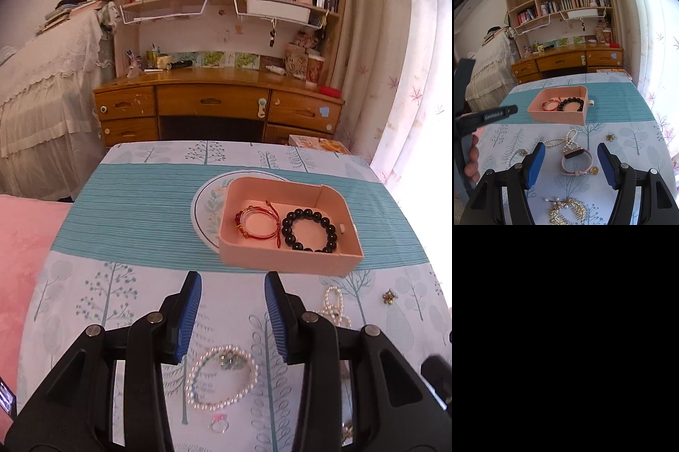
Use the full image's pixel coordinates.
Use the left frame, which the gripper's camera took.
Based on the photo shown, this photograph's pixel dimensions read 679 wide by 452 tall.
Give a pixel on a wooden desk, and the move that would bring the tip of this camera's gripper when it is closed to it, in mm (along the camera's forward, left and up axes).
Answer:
[218, 101], offset (653, 38, 548)

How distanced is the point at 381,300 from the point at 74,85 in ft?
4.43

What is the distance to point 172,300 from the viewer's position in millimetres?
88

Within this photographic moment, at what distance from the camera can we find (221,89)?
0.74 m

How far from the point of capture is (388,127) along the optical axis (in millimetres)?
516

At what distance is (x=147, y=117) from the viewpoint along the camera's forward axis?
0.84 meters

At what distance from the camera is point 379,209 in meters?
0.34

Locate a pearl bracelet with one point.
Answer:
(222,377)

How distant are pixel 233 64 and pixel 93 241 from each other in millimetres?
1304

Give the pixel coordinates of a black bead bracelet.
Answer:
(309, 229)

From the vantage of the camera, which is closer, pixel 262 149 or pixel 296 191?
pixel 296 191

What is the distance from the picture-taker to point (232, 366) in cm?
18.1

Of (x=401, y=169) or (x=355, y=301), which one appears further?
(x=401, y=169)

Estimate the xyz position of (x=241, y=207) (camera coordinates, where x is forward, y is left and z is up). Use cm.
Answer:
(32.3, -2.3, 2.9)

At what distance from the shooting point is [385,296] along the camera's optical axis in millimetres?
224

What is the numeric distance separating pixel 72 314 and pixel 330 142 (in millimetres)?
927

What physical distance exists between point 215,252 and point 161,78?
87.7 centimetres

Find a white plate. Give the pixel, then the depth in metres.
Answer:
(207, 209), 0.321 metres

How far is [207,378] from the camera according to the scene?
170mm

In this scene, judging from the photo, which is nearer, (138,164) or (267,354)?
(267,354)

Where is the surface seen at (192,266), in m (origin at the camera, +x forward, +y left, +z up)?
(0.256, 0.041, -0.049)

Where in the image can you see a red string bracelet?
(259, 222)

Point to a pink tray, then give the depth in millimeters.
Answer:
(274, 259), 235 millimeters
